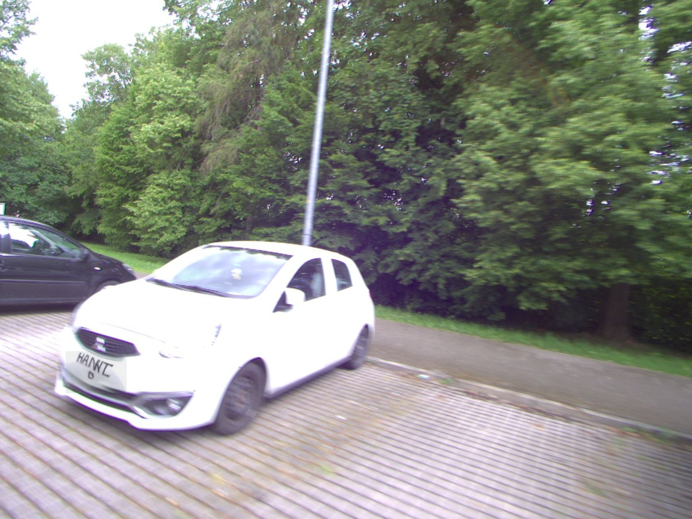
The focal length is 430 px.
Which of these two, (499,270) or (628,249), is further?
(628,249)

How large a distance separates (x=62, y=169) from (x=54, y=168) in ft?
1.97

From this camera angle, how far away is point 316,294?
478cm

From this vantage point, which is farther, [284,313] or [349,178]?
[349,178]

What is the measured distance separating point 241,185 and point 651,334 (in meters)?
12.7

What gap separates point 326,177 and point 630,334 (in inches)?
354

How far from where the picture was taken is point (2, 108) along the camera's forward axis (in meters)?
12.1

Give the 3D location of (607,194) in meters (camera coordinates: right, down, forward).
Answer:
(4.91, -1.17, 8.37)

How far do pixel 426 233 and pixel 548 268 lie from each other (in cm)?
383

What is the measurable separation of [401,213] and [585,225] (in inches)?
177

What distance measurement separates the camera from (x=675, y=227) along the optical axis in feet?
24.2

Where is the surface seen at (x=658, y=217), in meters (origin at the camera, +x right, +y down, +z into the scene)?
(5.14, -0.65, 7.35)

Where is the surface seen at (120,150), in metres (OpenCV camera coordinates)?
(-15.34, -7.10, 28.30)

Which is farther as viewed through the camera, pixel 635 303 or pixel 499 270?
pixel 635 303

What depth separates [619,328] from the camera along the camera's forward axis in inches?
442

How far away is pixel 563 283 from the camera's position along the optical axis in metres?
8.56

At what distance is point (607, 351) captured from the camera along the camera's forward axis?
8.84 m

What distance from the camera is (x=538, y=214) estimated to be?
8.25 meters

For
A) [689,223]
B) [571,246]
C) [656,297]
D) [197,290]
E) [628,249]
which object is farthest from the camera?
[656,297]

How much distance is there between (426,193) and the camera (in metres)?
12.2

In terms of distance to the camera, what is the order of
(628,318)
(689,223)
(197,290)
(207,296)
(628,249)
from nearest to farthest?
1. (207,296)
2. (197,290)
3. (689,223)
4. (628,249)
5. (628,318)

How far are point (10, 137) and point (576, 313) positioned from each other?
16304 millimetres

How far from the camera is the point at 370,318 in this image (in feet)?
18.2
